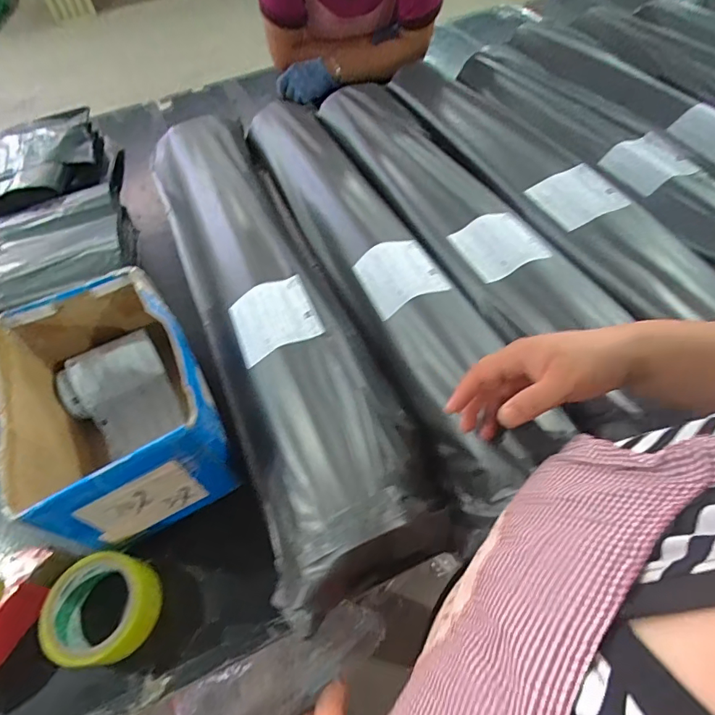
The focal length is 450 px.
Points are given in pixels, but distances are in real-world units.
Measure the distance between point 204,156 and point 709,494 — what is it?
0.78 m

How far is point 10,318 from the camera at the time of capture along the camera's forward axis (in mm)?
537

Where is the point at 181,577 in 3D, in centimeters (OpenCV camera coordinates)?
(-19.7, 24.6, 49.9)

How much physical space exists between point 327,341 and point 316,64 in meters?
0.94

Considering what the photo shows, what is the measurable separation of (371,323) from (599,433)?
0.28 meters

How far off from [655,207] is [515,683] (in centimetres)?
64.2

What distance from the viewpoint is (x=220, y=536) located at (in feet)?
1.71

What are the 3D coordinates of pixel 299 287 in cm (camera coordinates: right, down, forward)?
(-7.3, -8.8, 56.0)

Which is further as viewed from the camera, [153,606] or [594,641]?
[153,606]

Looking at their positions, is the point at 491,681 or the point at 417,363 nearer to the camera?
the point at 491,681

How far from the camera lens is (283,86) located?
3.833ft

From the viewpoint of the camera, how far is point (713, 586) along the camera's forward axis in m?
0.18

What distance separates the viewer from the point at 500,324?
1.753 ft

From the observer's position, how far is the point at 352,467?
0.42m

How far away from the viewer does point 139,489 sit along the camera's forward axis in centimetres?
44.3

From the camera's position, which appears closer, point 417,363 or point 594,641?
point 594,641

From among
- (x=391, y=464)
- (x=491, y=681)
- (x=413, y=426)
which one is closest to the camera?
(x=491, y=681)

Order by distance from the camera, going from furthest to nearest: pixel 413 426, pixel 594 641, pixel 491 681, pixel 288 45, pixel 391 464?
pixel 288 45, pixel 413 426, pixel 391 464, pixel 491 681, pixel 594 641

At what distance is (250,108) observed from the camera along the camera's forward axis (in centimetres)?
119.6

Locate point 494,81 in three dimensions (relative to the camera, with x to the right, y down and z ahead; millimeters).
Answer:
(291, -586, 947)

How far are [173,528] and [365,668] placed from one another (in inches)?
34.73

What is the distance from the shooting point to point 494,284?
56.1 centimetres

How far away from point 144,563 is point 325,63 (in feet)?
3.92
